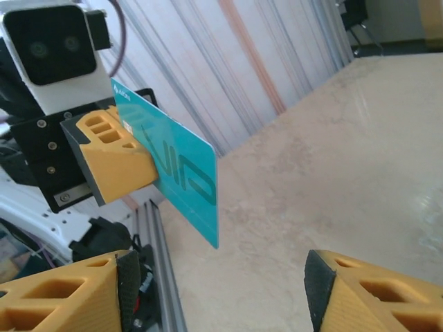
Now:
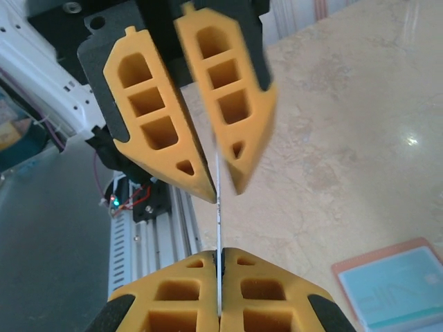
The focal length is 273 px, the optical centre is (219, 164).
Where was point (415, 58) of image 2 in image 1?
[361, 126]
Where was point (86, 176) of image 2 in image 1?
hidden
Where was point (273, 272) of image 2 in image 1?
on the gripper
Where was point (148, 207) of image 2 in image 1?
[136, 320]
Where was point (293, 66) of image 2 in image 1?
[263, 155]
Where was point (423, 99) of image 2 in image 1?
[377, 158]
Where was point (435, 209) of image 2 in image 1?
[419, 258]
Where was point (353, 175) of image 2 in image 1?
[332, 241]
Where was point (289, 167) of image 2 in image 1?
[271, 247]
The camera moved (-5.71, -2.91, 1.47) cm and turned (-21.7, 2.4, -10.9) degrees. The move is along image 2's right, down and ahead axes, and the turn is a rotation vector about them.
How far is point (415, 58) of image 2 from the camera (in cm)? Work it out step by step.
Same point in image 1: (361, 126)
Lens distortion: small
Without the rotation = (361, 126) rotated by (21.7, -2.4, 10.9) degrees = (377, 43)
Parallax in x = 377 - 415 = -38 px
Pixels from centre = 377 - 219 = 158 px
Depth = (focal length * move right - pixels from centre * move ahead) / parallax = (273 * (-5.71) - 158 * 1.47) / (-38) = (-1558.83 - 232.26) / (-38) = -1791.09 / (-38) = 47.1 cm
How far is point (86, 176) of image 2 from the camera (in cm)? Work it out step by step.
Same point in image 1: hidden, so can't triangulate
Estimated depth ≈ 61.0 cm
